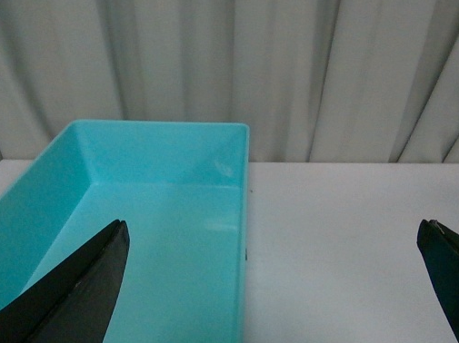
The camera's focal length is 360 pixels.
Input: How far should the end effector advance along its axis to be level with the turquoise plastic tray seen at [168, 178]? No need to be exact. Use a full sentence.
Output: Depth-wise, along the approach, the turquoise plastic tray seen at [168, 178] lies in front of the fingers by 0.36 m.
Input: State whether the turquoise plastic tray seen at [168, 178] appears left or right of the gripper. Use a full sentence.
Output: In this image, the turquoise plastic tray seen at [168, 178] sits on the gripper's left.
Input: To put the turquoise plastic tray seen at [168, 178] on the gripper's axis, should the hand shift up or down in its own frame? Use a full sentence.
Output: To aim directly at the turquoise plastic tray seen at [168, 178], the end effector must shift, in its own frame, down.
